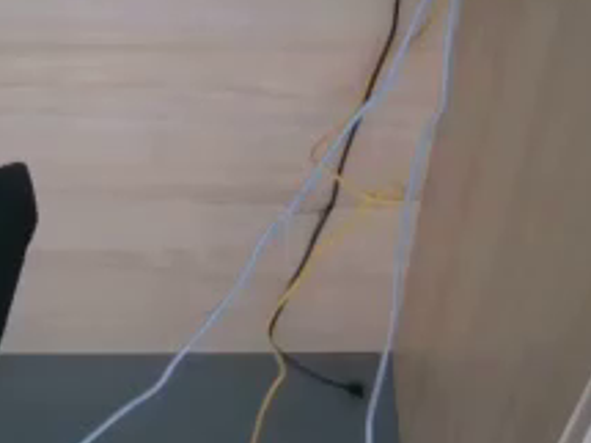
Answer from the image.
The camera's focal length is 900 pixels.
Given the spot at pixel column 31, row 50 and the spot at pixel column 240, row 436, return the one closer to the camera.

the spot at pixel column 31, row 50

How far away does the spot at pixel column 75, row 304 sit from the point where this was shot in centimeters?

about 119.2 centimeters

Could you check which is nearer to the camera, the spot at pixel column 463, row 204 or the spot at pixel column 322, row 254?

the spot at pixel column 463, row 204

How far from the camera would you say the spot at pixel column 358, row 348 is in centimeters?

about 126.0 centimeters

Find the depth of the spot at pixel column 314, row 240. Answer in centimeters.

about 111.2 centimeters

